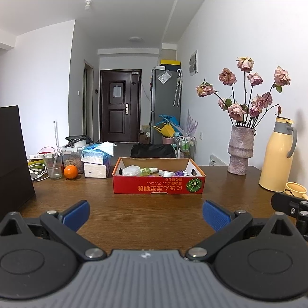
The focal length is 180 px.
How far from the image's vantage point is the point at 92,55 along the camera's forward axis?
3.818 m

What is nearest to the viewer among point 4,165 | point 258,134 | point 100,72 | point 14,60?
point 4,165

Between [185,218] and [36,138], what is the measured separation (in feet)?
10.429

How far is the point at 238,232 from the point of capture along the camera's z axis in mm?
72

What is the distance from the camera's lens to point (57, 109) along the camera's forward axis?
2649mm

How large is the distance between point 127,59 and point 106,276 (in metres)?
5.263

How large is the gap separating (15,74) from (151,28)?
283.5cm

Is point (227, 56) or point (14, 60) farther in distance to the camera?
point (14, 60)

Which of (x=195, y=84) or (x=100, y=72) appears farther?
(x=100, y=72)

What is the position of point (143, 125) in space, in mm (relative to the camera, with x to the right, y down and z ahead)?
(-306, -805, 5037)

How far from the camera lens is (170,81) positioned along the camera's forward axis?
3.170 metres

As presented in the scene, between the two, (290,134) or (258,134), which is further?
(258,134)

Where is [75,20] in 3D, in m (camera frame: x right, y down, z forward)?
(-1.376, -2.435, 2.298)

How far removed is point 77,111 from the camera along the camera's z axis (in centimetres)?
321.7

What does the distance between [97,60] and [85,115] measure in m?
1.722

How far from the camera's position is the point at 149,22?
2670 mm

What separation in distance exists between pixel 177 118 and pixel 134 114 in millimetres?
1944

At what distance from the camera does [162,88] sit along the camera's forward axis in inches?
125.80

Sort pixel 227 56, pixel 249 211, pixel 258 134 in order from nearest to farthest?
pixel 249 211
pixel 258 134
pixel 227 56

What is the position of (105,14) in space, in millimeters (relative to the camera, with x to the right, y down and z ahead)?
(-796, -2409, 2254)

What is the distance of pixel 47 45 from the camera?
2310 millimetres

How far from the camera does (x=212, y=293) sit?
38 mm

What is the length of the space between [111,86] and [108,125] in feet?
3.810
